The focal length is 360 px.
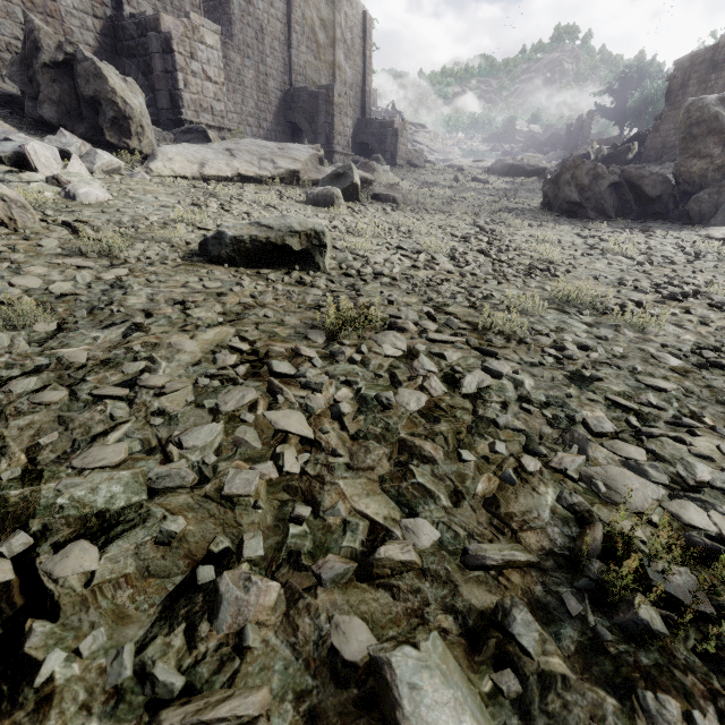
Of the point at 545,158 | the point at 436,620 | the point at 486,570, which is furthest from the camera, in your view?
the point at 545,158

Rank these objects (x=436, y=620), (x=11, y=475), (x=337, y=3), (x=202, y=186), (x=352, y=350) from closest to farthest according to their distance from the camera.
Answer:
1. (x=436, y=620)
2. (x=11, y=475)
3. (x=352, y=350)
4. (x=202, y=186)
5. (x=337, y=3)

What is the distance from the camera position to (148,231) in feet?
13.4

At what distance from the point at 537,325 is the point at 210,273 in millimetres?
2656

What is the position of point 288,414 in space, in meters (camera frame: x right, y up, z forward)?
(-0.30, -0.21, 1.48)

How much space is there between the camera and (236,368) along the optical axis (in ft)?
5.70

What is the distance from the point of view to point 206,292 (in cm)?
268

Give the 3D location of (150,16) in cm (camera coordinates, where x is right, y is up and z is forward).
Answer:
(-676, 1101, 1153)

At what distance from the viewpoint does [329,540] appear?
1.01m

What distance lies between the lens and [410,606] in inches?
34.3

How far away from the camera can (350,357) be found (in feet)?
6.35

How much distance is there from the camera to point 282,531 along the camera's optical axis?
102 cm

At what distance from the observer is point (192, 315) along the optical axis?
2295 millimetres

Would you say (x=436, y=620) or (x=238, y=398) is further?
(x=238, y=398)

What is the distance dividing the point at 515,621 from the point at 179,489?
3.20 feet

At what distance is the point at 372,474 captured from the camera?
1249 millimetres

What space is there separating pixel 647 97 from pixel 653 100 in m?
0.94

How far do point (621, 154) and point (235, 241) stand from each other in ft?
129

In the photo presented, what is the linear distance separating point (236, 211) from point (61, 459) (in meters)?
5.61

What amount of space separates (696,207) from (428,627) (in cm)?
1409

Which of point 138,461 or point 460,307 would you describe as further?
point 460,307

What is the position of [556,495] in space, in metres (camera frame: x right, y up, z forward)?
(0.65, -0.45, 1.22)

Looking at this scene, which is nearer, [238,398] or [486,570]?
[486,570]
